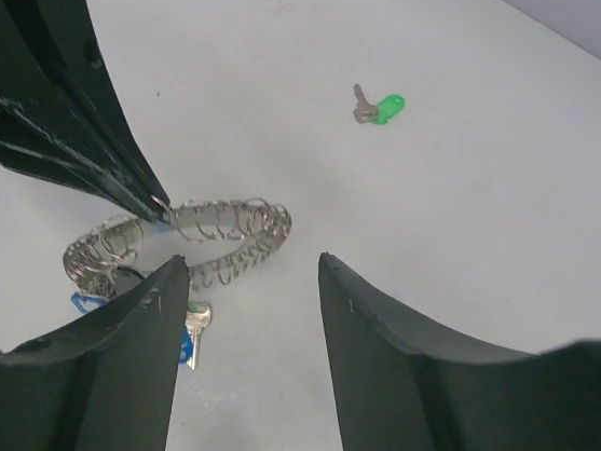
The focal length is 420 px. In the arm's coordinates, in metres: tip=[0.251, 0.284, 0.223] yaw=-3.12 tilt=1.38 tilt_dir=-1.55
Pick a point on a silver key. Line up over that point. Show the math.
Silver key: at (199, 315)
Spot straight below the gripper: (254, 363)
Offset right in the image: about -0.046 m
Offset up in the image: about 0.037 m
Image right, in the arm's axes = (cos(yaw), sin(yaw)) = (cos(-3.12), sin(-3.12)) = (-1.000, -0.022)
Image up, in the arm's axes = (-sin(yaw), cos(yaw)) = (0.022, -1.000)
Move = offset right * image right + offset up * image up = -0.046 * (-1.000, -0.022) + 0.037 * (0.022, -1.000) = (0.047, -0.036) m
Goal = tip + move = (0.251, 0.284) + (0.047, -0.036) = (0.298, 0.248) m
Distance to move = sqrt(0.047^2 + (-0.036)^2) = 0.059 m
Lined up already (within 0.02 m)? 0.059 >= 0.02, so no
